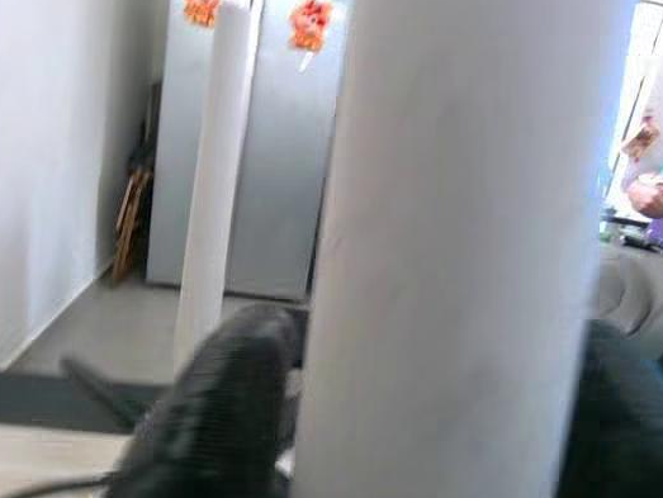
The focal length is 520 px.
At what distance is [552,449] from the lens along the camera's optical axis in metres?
0.063

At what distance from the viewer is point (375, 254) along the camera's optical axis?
61 mm

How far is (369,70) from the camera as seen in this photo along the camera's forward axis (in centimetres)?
6.0

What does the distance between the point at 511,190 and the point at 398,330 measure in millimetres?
20

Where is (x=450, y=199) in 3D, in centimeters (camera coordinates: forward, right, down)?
(5.7, 1.3, -0.6)

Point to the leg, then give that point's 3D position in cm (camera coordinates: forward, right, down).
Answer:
(458, 270), at (5.8, 1.4, 0.2)

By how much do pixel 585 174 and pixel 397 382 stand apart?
0.033 m

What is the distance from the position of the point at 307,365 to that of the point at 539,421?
30mm

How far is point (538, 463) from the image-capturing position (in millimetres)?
62

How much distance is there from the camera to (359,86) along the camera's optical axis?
0.204 ft

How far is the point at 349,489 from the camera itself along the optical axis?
63 mm

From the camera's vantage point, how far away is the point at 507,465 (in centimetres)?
6.0

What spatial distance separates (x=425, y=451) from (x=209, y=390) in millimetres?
31

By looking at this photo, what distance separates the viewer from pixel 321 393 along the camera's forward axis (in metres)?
0.067

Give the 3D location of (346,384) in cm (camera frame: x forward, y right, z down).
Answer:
(6.4, 0.2, 1.7)
